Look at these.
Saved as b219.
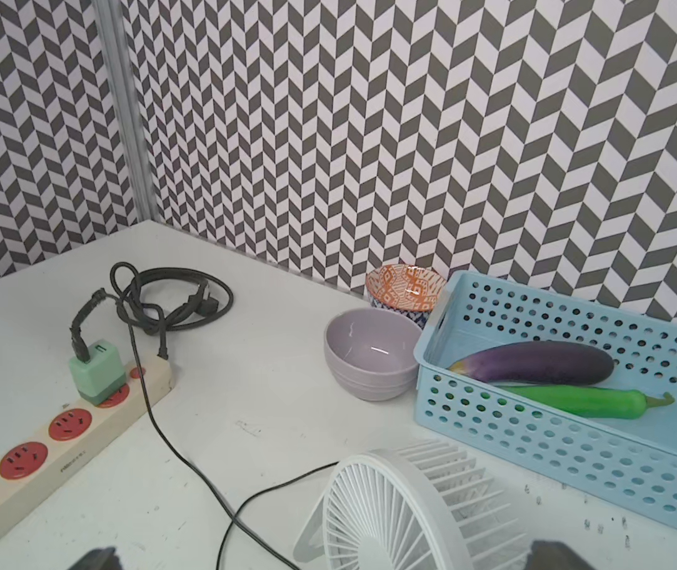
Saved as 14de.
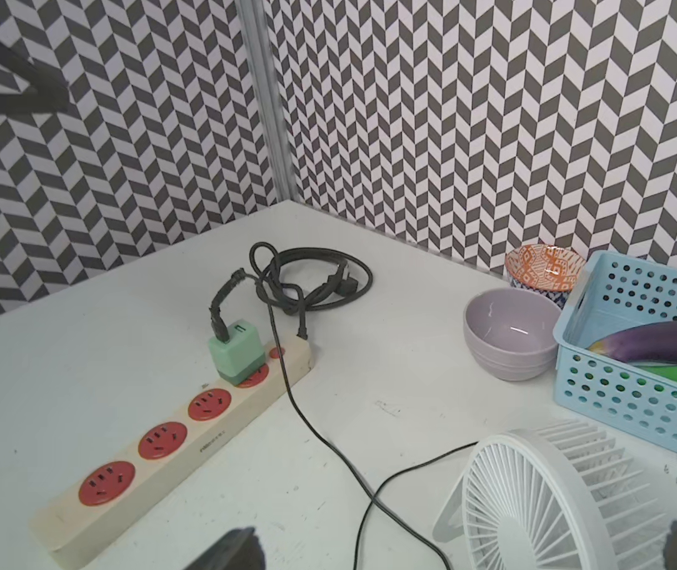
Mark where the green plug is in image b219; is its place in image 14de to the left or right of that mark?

right

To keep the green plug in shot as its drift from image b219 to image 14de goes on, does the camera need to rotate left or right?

right

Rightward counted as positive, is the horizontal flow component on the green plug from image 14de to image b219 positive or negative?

negative

